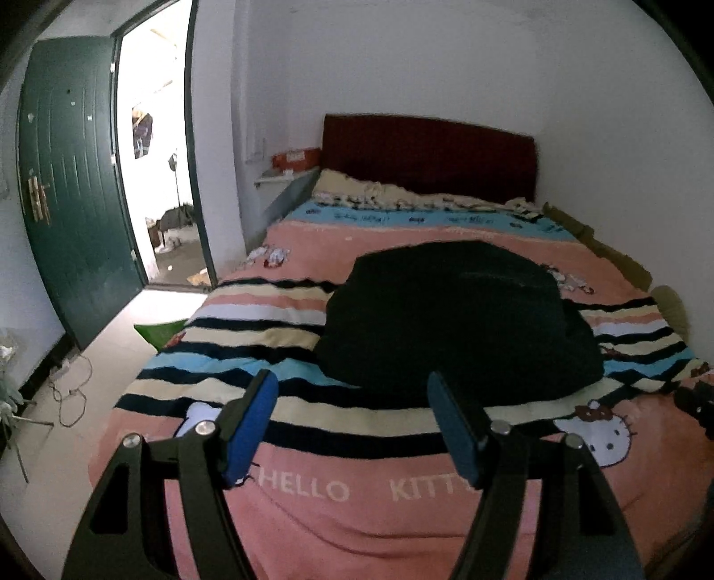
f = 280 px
The range from the camera to the large black garment at (460, 317) is 0.34 m.
The camera sees the small shelf at (286, 174) at a depth of 1.37 m.
The dark red headboard at (429, 156) has a depth from the camera of 1.51 m.
From the viewpoint of this photo, the striped pink Hello Kitty blanket at (357, 486) is 0.25 m away.
A straight line from the small shelf at (286, 174) to the striped pink Hello Kitty blanket at (357, 486) would be 1.48 m long.
Seen from the camera, of the point at (454, 267) and the point at (274, 238) the further one is the point at (274, 238).
The point at (201, 287) has a depth from the camera of 1.65 m.
The distance from the camera to the point at (476, 118) is 1.41 m.
